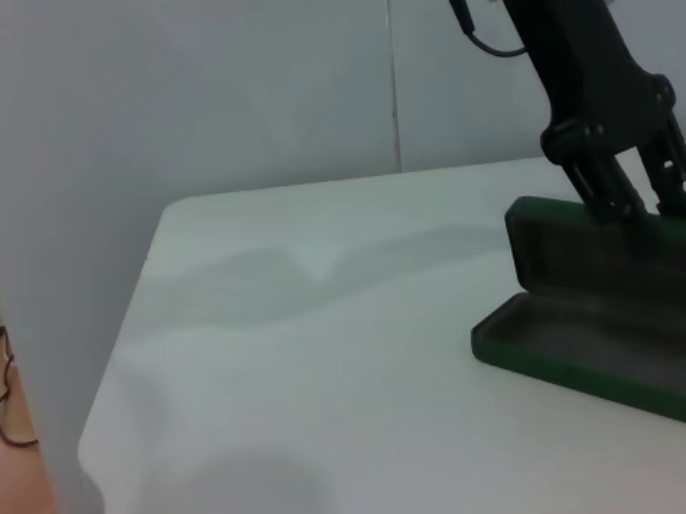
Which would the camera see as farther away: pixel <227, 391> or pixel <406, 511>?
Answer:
pixel <227, 391>
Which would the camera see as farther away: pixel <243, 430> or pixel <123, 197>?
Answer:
pixel <123, 197>
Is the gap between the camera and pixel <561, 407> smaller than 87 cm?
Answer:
yep
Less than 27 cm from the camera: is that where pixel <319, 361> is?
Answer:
nope
